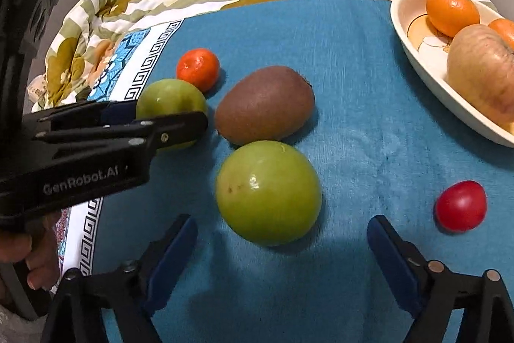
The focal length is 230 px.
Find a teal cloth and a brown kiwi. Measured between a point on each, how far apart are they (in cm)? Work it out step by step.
Teal cloth: at (308, 313), depth ~ 10.9 cm
Brown kiwi: at (270, 104), depth ~ 12.9 cm
Offset across the image ~ 12.1 cm
Depth offset = 12.9 - 10.9 = 2.0 cm
Distance = sqrt(offset across the image**2 + depth offset**2) = sqrt(12.1**2 + 2.0**2) = 12.3 cm
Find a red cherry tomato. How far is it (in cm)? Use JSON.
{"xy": [460, 207], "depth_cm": 9.5}
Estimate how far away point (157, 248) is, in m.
0.08
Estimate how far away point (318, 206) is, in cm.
10.8
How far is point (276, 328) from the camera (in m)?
0.11
